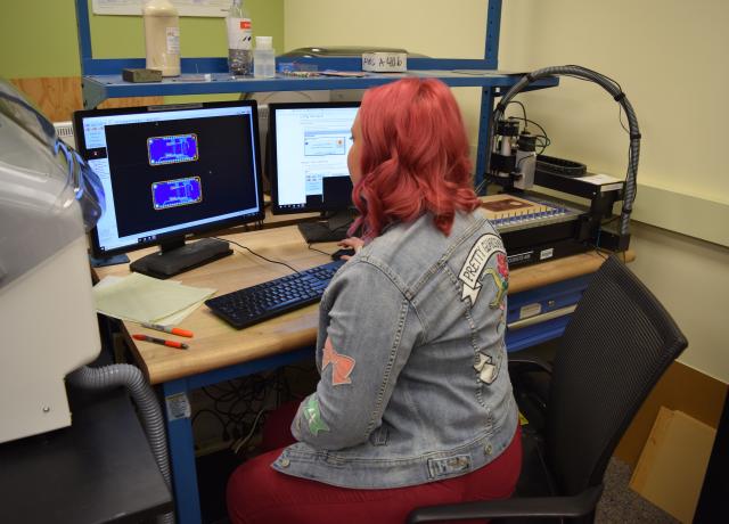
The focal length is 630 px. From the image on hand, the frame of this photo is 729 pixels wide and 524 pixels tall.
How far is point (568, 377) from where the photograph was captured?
4.22ft

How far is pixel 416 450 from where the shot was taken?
1078mm

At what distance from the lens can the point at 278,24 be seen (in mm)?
3984

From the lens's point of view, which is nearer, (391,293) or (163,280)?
(391,293)

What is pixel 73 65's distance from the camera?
3.45 metres

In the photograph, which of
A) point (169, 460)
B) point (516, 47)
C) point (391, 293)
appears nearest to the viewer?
point (391, 293)

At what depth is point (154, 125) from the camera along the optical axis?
152 centimetres

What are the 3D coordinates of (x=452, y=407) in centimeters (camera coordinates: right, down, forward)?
(15, 25, 108)

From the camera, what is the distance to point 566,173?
6.31 ft

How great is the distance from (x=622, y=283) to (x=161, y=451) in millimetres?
927

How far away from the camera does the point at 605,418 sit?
3.56 feet

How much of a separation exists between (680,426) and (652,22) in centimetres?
123

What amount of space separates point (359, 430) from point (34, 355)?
0.50 meters

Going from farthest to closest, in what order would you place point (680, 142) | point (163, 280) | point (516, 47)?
point (516, 47) → point (680, 142) → point (163, 280)

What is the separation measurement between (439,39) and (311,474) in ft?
6.97

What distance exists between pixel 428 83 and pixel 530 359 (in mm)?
738

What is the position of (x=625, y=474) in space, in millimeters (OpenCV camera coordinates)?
(864, 702, 2070)

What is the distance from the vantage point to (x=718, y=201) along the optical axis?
5.88ft

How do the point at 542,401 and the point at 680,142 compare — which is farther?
the point at 680,142

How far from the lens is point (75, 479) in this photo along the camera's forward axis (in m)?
0.89

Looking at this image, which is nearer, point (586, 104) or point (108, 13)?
point (586, 104)

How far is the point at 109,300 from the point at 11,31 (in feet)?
8.36

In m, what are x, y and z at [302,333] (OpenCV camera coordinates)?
(-0.13, 0.15, 1.33)
